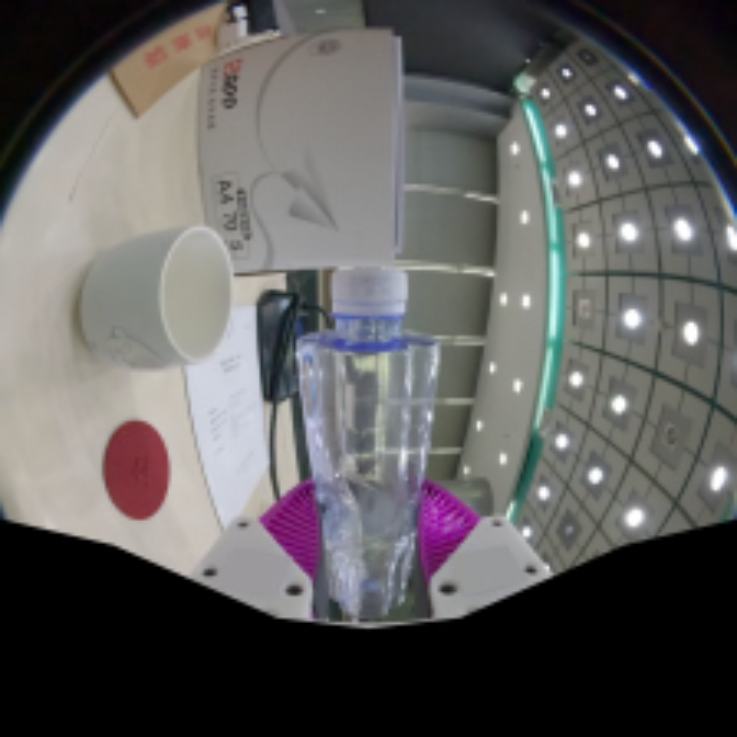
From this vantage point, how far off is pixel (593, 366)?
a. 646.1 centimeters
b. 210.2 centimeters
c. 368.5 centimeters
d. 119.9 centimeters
b
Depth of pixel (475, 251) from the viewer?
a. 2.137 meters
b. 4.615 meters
b
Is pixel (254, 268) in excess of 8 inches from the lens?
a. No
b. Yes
b
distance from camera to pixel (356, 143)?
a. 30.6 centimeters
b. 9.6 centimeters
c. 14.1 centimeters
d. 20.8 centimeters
d
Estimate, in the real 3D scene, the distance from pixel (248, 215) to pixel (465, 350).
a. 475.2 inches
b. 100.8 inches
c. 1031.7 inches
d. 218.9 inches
d
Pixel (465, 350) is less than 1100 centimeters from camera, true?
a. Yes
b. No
a
